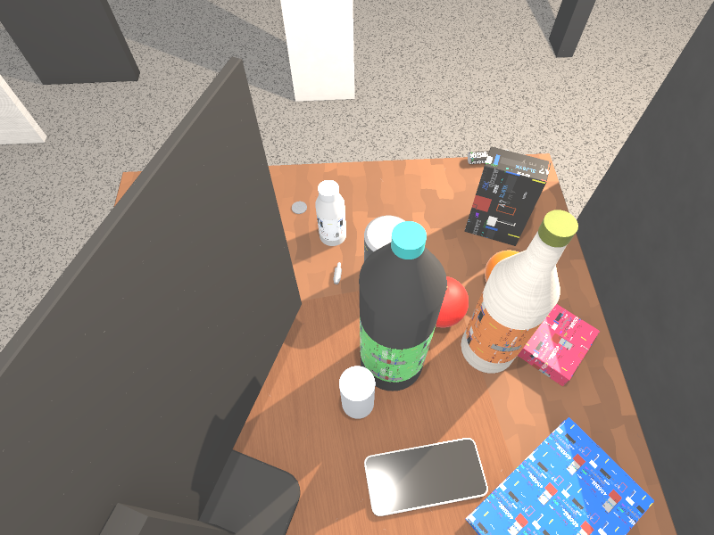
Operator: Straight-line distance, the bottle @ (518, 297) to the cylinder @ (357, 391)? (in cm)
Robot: 21.6 cm
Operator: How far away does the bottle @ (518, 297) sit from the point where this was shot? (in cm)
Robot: 50.9 cm
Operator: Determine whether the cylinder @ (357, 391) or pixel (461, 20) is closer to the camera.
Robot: the cylinder @ (357, 391)
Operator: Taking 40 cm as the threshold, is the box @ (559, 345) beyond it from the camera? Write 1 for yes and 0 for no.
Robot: 1
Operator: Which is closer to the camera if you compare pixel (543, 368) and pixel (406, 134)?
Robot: pixel (543, 368)
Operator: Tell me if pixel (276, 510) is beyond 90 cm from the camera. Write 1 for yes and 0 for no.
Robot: 0
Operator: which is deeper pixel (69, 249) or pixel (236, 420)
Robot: pixel (69, 249)
